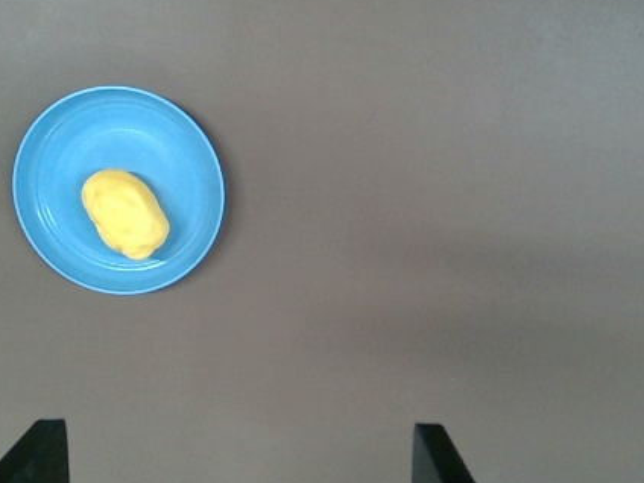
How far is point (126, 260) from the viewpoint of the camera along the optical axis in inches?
22.22

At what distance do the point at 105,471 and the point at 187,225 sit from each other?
11.59 inches

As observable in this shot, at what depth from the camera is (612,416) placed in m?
0.644

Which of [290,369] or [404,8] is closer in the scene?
[404,8]

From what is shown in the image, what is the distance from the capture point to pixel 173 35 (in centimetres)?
52.8

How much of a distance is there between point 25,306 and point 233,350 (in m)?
0.217

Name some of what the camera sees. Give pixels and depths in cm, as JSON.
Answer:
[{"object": "plate", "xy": [53, 192], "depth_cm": 54.8}]

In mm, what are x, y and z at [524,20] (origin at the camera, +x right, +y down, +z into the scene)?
(186, -204, 546)

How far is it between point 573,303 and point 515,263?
0.075 m

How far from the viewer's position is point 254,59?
21.19 inches

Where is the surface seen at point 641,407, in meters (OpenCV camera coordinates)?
(0.336, 0.175, 0.644)

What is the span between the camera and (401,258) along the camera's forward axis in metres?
0.591

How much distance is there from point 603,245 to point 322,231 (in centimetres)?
28.0

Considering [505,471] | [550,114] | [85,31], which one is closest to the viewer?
[85,31]

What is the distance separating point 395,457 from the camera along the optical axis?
64.2cm

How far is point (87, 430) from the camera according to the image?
616mm

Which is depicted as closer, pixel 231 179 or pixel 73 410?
pixel 231 179

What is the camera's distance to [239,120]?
1.806 ft
